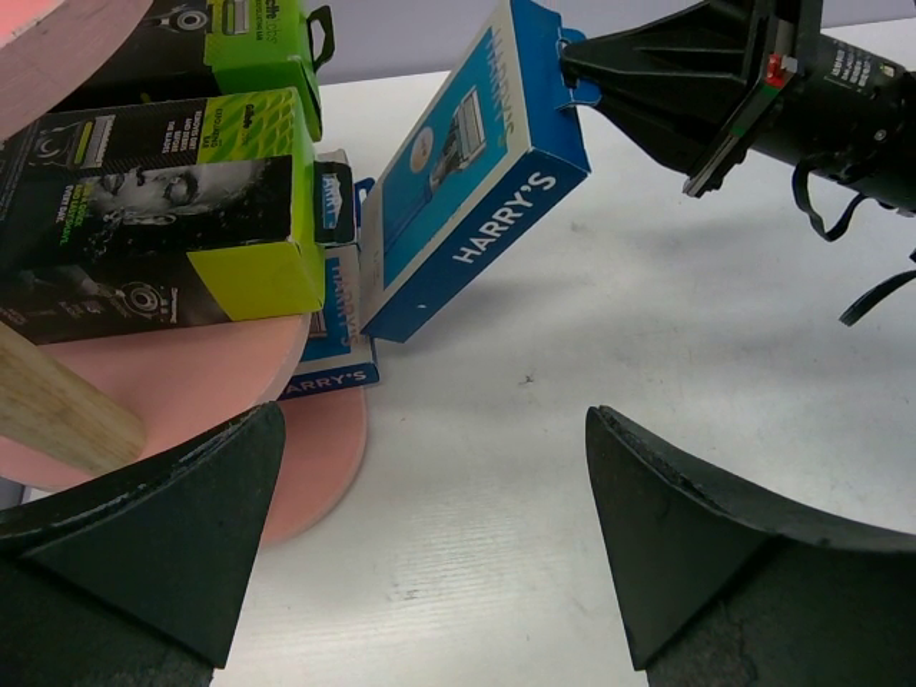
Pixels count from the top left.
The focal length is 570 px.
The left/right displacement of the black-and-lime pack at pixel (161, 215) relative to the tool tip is 12.0 cm to the left.
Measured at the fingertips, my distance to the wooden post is 14.1 cm.
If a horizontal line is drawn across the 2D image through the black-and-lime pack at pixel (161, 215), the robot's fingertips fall below it.
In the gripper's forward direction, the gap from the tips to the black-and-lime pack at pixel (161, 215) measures 10.9 cm.
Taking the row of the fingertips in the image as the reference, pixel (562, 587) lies below it.
